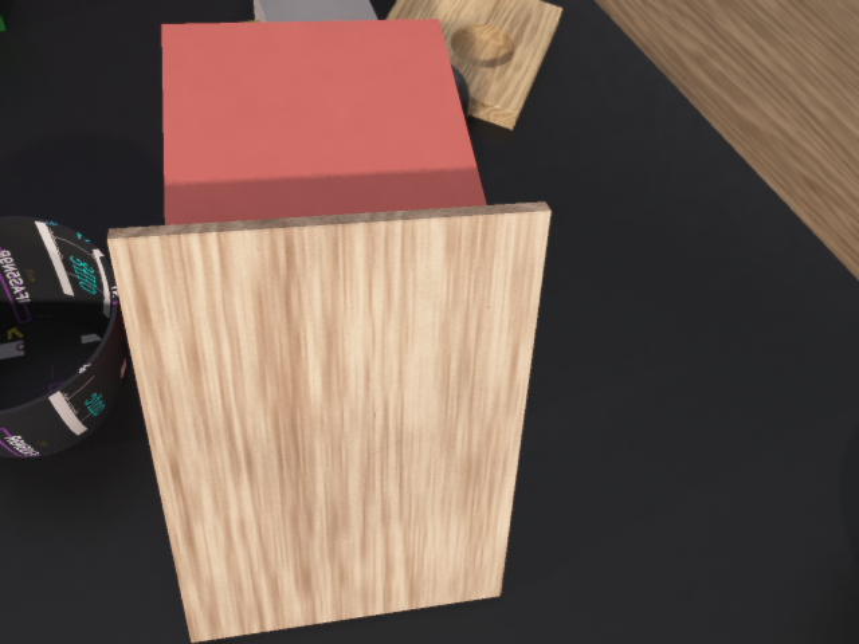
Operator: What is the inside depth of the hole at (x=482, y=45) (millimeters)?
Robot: About 11 mm.
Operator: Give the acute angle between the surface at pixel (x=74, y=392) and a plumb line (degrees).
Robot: About 1°.
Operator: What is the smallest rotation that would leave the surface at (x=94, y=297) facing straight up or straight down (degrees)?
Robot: About 78°.
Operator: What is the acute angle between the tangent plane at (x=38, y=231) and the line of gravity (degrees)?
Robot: About 1°.
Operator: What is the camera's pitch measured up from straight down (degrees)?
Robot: About 32°.
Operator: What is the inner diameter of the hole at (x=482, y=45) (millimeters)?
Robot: About 36 mm.
